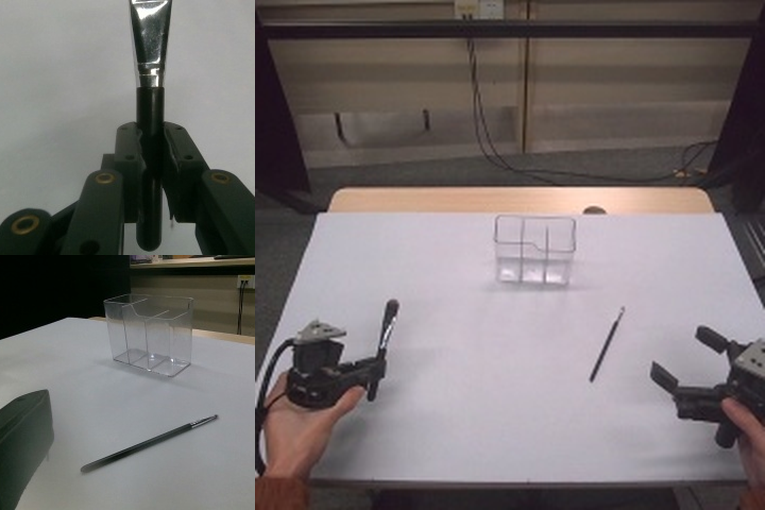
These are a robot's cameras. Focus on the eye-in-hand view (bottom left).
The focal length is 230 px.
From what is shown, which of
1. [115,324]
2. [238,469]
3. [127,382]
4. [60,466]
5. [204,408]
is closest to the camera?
[238,469]

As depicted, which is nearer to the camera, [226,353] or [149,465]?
[149,465]

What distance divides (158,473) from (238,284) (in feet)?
4.724

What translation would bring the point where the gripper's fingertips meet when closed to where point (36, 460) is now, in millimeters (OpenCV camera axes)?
(-46, 19, -35)

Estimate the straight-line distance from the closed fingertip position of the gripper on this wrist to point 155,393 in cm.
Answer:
18.9

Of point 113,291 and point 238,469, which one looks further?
point 113,291

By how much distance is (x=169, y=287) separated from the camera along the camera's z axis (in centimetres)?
159.1

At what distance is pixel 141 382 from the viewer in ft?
1.085

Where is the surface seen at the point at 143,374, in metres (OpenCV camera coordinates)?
(0.025, -0.012, 0.349)

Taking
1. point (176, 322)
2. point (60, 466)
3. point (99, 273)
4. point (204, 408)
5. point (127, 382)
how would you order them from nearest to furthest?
point (60, 466), point (204, 408), point (176, 322), point (127, 382), point (99, 273)

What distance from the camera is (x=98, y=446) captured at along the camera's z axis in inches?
9.05

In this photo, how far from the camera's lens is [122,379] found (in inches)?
13.43

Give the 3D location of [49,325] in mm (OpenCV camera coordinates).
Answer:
(-216, -159, 658)

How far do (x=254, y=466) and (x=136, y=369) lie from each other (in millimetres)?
222

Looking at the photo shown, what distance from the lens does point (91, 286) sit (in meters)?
1.330

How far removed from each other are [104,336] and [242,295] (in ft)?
3.848

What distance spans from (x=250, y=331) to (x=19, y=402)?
5.223ft

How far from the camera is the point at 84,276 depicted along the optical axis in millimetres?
1281

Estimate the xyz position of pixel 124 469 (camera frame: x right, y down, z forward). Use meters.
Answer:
(-0.002, 0.076, 0.202)

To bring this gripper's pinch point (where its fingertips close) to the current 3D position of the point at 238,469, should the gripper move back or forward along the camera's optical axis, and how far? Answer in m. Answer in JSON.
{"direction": "forward", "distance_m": 0.073}

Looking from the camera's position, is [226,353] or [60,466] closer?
[60,466]

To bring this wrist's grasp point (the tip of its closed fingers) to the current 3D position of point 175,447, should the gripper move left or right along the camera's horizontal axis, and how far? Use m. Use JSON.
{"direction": "right", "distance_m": 0.029}

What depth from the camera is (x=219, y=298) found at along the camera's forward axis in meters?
1.422

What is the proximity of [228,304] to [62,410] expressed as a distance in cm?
142.5

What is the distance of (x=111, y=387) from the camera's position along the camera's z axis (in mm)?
327

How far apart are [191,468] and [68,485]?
4.12 inches

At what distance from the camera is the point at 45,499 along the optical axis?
18.7cm
